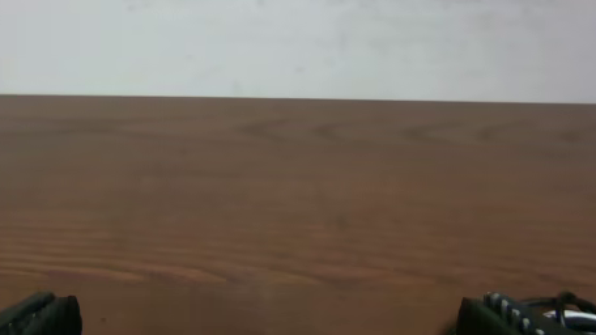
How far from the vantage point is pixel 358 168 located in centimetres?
46.1

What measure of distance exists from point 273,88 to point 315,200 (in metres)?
0.24

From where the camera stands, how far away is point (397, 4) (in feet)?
1.79

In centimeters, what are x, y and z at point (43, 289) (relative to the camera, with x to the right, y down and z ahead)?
(-18.6, 9.0, 29.8)

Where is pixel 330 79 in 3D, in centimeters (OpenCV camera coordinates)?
(4.3, -12.3, 59.4)

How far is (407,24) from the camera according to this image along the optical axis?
1.834 ft

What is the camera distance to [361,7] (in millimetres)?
545

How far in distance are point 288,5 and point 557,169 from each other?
0.36 m

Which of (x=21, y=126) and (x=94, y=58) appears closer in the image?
(x=21, y=126)

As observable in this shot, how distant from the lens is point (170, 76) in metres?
0.58

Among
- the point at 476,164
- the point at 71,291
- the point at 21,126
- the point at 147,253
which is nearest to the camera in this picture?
the point at 71,291

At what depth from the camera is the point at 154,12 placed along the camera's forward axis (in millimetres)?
535

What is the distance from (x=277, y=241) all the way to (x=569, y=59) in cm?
50.1

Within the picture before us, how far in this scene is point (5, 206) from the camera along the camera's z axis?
0.38 metres

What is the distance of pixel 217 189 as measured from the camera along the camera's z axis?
41.5 centimetres

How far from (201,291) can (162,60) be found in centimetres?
37.0

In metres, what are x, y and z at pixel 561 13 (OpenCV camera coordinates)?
(0.338, -0.198, 0.564)

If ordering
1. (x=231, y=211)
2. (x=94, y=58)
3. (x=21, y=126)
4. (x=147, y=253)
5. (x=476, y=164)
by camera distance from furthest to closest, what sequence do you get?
(x=94, y=58), (x=21, y=126), (x=476, y=164), (x=231, y=211), (x=147, y=253)

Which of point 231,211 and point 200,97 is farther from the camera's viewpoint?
point 200,97

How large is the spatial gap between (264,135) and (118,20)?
249mm

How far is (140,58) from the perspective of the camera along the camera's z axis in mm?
566

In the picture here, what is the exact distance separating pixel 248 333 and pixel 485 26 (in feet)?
1.62
